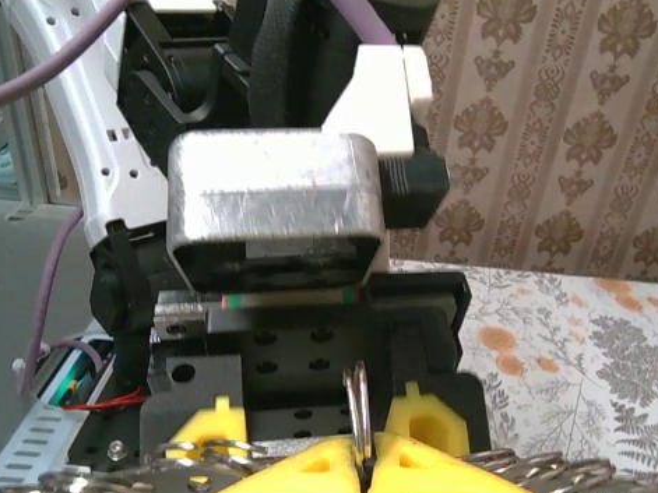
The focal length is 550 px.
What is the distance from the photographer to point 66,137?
0.401m

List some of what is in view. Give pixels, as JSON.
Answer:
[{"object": "thin ring", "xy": [356, 404]}]

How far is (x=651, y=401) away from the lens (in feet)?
1.607

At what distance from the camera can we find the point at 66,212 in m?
0.708

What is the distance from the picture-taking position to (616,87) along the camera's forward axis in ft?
2.111

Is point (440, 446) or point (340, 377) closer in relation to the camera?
point (440, 446)

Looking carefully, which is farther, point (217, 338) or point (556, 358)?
point (556, 358)

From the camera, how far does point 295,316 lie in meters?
0.157

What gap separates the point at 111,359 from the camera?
1.618ft

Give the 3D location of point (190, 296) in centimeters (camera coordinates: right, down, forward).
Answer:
(-4.3, 1.6, 17.1)

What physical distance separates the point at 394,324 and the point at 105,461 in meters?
0.319

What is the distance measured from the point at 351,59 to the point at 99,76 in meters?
0.283

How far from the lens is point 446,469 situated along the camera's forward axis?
7.5 centimetres

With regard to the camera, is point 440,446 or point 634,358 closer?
point 440,446

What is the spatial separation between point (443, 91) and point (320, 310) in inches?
21.99

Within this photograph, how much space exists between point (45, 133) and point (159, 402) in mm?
651

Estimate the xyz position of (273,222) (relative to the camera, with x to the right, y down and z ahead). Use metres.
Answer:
(-0.010, -0.004, 0.101)

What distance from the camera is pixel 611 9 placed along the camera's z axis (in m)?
0.602
